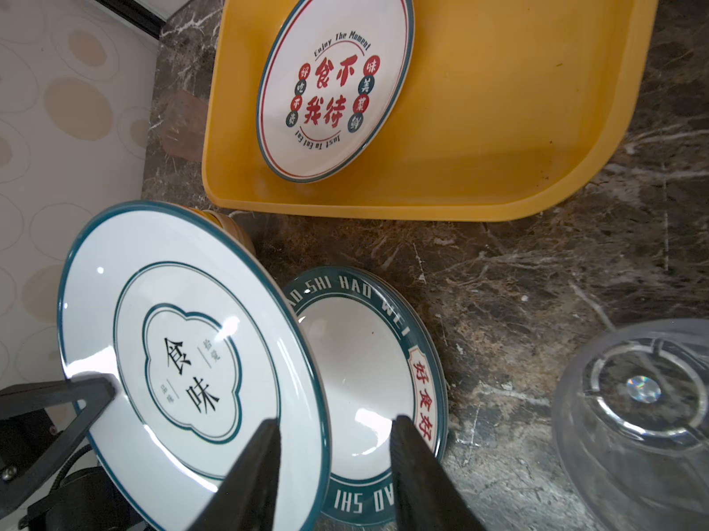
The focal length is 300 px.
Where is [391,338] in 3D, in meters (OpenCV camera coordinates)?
(0.030, 0.057, 0.252)

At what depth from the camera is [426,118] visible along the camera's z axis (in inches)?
9.97

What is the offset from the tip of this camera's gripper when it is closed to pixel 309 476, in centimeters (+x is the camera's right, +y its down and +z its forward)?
(-1.4, 4.0, 4.1)

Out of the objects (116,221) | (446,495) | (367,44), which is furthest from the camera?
(367,44)

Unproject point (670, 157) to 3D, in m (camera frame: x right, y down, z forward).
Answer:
(0.177, -0.057, 0.178)

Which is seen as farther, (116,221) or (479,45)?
(479,45)

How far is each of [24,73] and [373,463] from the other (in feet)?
2.568

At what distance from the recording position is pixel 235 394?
163 mm

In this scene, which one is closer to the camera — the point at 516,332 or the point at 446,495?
the point at 446,495

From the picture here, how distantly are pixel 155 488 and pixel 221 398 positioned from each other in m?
0.087

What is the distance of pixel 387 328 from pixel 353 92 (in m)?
0.207

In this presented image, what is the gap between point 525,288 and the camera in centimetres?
21.3

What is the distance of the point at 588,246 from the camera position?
0.644ft

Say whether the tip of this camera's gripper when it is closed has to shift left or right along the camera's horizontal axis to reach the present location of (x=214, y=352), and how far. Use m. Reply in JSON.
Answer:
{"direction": "left", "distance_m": 0.073}

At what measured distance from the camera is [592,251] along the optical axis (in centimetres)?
19.5

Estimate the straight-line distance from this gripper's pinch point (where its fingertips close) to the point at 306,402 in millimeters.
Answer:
41

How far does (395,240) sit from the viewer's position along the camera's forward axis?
270 mm

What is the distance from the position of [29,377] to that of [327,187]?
2.190 feet

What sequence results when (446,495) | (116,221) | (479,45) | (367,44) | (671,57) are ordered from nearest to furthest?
(446,495)
(116,221)
(671,57)
(479,45)
(367,44)

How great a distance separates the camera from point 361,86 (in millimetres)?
276

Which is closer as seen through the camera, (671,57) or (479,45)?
(671,57)

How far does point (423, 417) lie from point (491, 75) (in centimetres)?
24.6

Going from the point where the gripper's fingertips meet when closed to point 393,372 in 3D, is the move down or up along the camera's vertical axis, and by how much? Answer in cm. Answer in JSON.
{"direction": "down", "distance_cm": 3.3}

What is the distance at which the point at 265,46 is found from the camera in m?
0.346

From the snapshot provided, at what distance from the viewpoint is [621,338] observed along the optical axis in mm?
185

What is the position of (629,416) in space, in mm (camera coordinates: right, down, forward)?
(157, 81, 181)

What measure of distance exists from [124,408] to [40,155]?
580 millimetres
